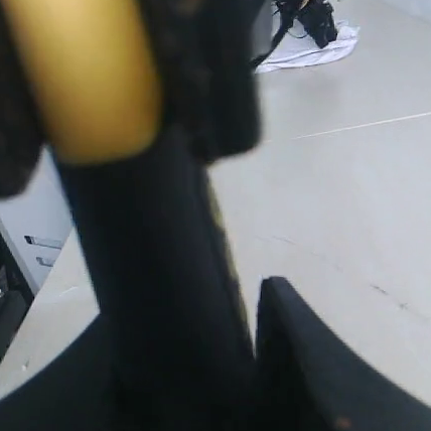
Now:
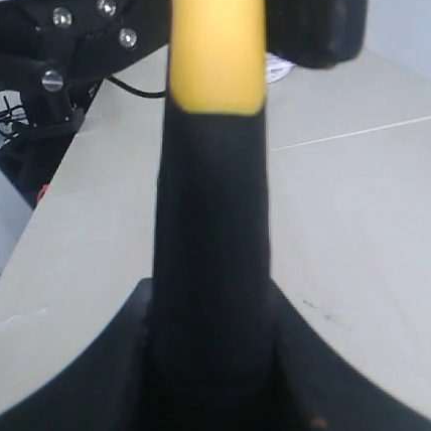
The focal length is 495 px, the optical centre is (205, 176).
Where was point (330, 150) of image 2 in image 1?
[403, 131]
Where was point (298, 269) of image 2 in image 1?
[368, 254]
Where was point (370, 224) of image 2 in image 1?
out of view
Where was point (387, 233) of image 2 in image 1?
out of view
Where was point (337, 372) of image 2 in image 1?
on the gripper
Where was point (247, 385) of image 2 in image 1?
on the gripper
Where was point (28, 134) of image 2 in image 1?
hidden
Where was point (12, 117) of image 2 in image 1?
hidden
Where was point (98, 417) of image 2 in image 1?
on the gripper
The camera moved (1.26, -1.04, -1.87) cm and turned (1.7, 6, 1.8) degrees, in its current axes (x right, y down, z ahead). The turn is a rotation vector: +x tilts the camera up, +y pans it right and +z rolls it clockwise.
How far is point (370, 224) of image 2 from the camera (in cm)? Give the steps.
Match in image 1: out of view, so can't triangulate
Depth by eye ≈ 55.7 cm
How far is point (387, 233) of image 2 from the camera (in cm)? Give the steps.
Match in image 1: out of view, so can't triangulate
Depth by eye ≈ 53.6 cm
